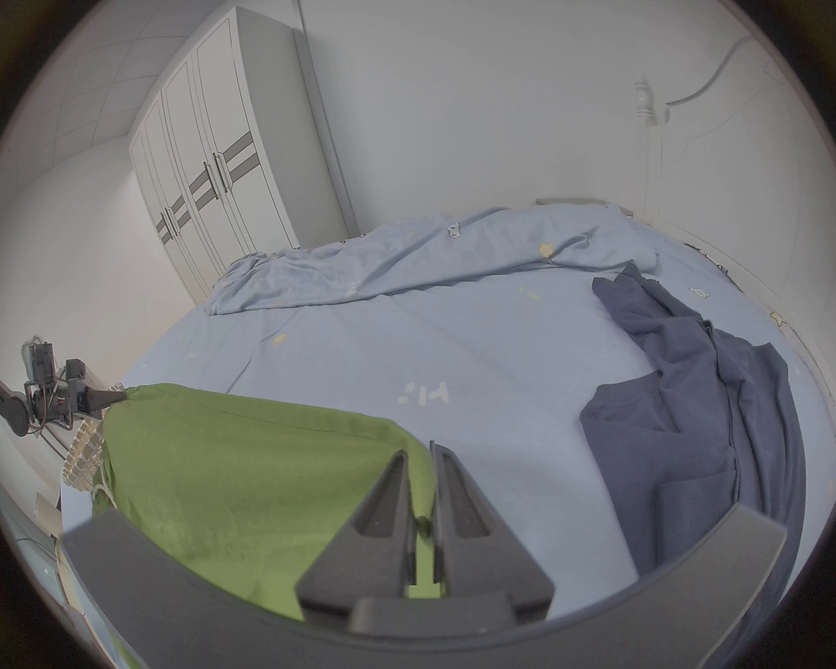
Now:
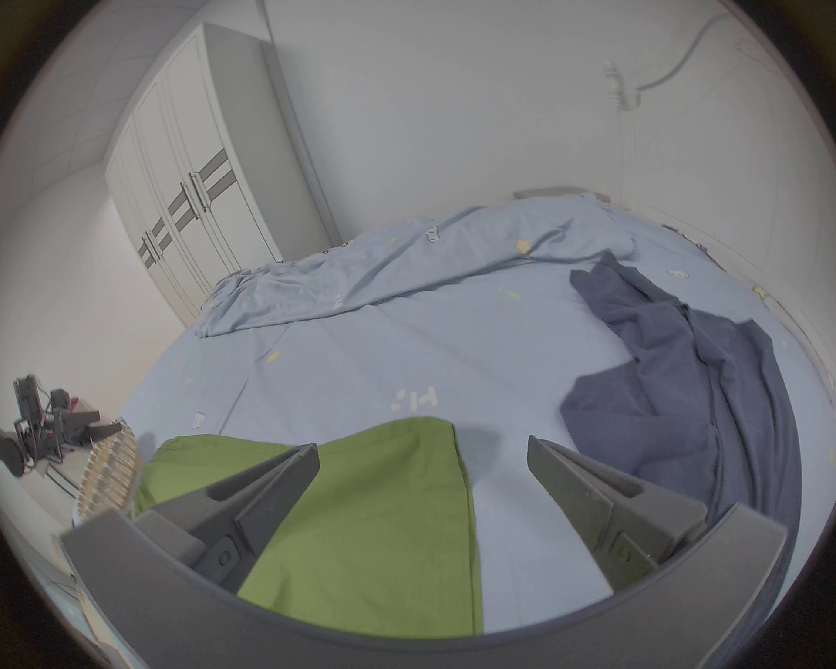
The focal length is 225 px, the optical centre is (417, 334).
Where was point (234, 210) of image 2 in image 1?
[254, 192]
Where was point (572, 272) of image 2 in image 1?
[595, 279]
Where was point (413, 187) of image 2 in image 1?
[436, 185]
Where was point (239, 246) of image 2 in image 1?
[256, 229]
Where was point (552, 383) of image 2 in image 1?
[572, 389]
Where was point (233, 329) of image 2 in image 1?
[242, 309]
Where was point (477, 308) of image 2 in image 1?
[496, 307]
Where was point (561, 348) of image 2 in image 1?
[581, 354]
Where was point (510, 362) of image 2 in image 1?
[528, 363]
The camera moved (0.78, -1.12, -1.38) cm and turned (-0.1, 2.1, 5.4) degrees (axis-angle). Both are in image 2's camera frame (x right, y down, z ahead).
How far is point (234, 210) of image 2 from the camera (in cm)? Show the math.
Same point in image 1: (254, 192)
Lens distortion: too large to triangulate
Estimated depth ≈ 83.8 cm
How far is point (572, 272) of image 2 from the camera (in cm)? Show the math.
Same point in image 1: (595, 279)
Lens distortion: too large to triangulate
Estimated depth ≈ 31.7 cm
